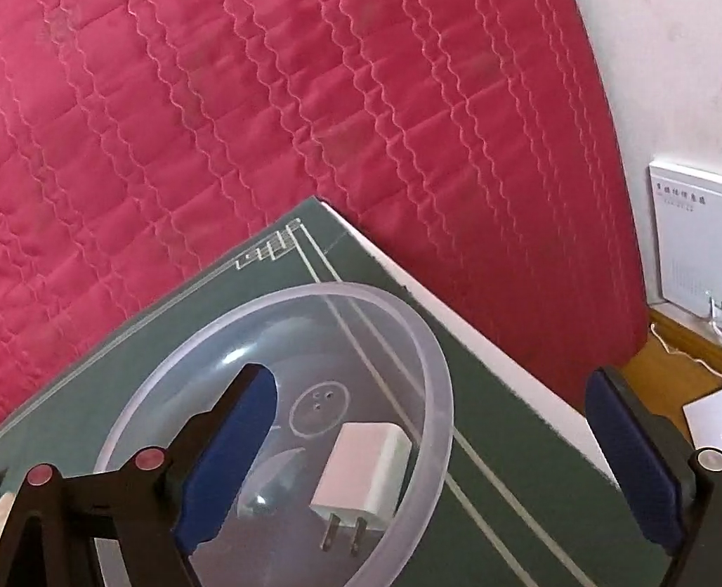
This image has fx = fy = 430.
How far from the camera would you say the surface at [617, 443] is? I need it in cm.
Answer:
about 8.2 centimetres
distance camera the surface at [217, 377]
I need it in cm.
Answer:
about 27.2 centimetres
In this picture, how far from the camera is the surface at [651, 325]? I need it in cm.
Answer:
about 83.0 centimetres
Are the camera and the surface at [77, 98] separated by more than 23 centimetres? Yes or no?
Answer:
yes
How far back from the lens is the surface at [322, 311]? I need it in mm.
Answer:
about 263 millimetres
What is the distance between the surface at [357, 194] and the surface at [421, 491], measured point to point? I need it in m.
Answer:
about 0.430 metres
